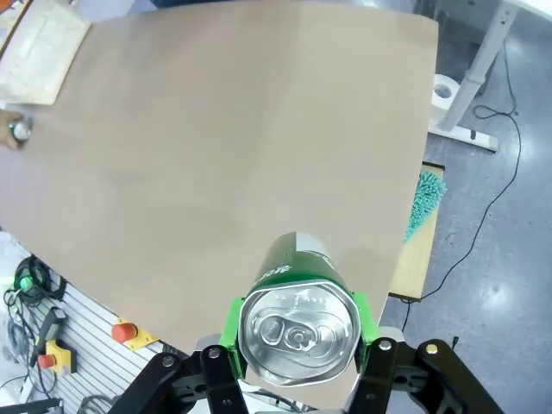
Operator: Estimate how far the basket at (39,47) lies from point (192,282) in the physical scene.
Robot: 67.3 cm
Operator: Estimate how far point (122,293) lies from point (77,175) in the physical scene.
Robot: 26.9 cm
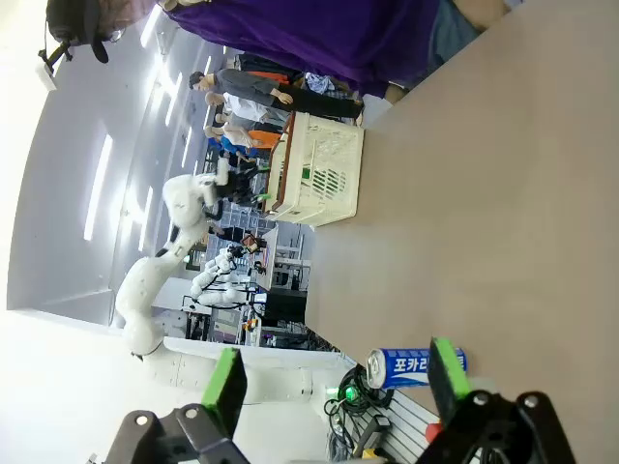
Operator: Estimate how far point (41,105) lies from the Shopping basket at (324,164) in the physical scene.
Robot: 220.0 cm
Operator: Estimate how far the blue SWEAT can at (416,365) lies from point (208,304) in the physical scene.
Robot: 324.0 cm
